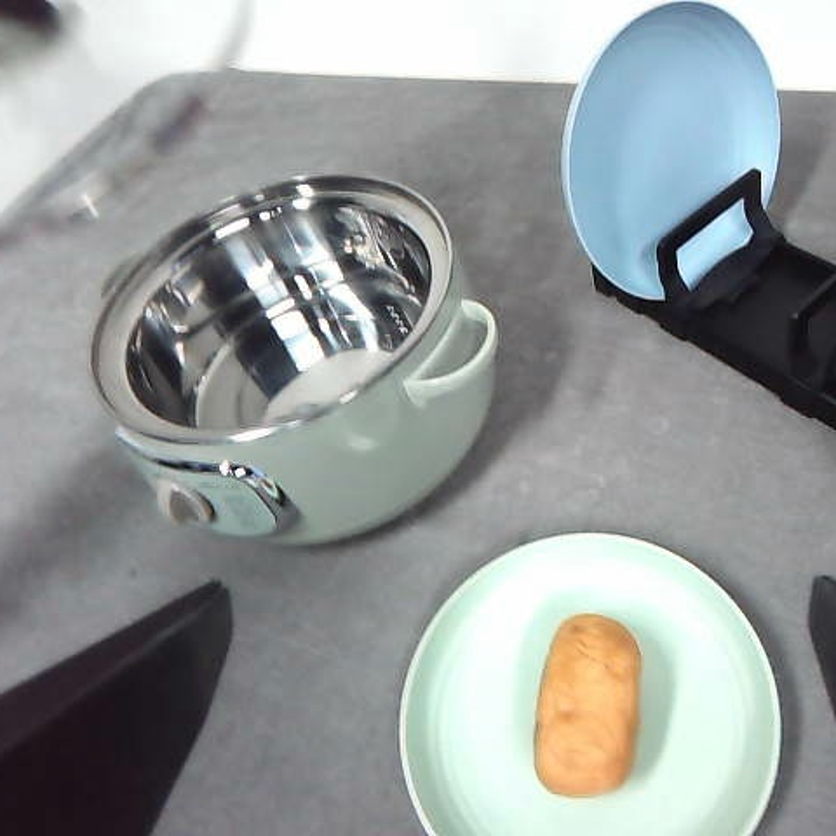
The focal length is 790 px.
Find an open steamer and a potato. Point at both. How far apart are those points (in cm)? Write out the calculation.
Open steamer: at (375, 457), depth ≈ 46.6 cm
Potato: at (587, 706), depth ≈ 39.0 cm
Offset across the image ≈ 16.8 cm
Depth offset = 46.6 - 39.0 = 7.6 cm
Distance = √(offset across the image² + depth offset²) = √(16.8² + 7.6²) = 18.4 cm
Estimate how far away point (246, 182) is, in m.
0.836
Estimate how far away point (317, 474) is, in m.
0.457
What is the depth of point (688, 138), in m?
0.582
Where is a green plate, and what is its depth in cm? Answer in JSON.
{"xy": [472, 734], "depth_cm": 43.8}
